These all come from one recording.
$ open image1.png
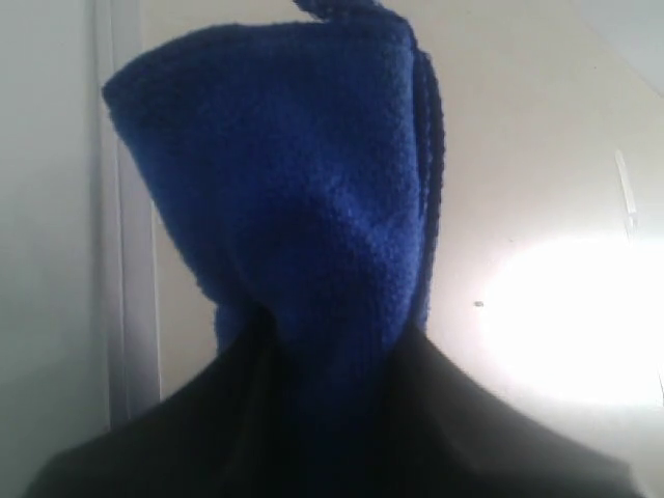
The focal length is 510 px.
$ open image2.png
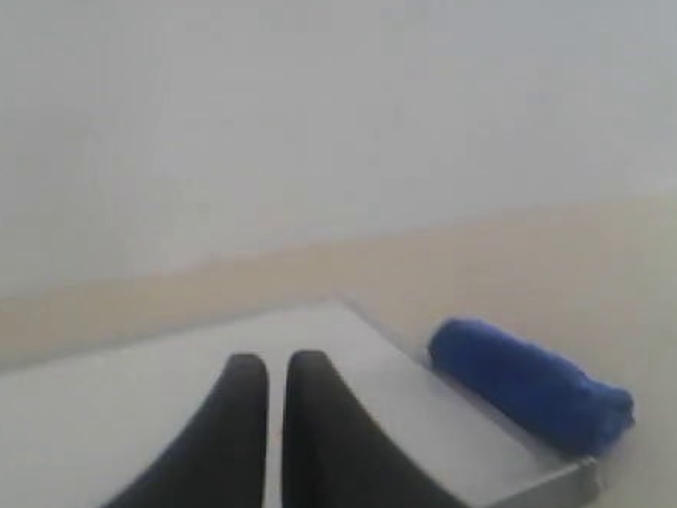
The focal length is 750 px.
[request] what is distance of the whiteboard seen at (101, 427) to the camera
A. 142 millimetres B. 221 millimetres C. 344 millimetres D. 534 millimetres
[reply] D. 534 millimetres
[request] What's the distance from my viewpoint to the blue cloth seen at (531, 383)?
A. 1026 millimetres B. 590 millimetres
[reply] B. 590 millimetres
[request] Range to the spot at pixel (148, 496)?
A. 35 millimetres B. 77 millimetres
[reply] B. 77 millimetres
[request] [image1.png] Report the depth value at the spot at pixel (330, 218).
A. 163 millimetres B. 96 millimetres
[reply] B. 96 millimetres
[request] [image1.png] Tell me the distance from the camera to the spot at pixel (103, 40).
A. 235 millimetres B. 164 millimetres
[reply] B. 164 millimetres
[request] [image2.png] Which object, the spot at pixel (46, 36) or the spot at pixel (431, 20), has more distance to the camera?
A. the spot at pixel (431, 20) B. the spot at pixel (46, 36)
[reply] A. the spot at pixel (431, 20)
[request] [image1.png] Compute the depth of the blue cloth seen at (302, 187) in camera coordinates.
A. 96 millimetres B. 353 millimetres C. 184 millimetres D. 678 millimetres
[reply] A. 96 millimetres
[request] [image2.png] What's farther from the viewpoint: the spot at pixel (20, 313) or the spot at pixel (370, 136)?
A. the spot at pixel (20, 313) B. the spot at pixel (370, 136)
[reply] B. the spot at pixel (370, 136)
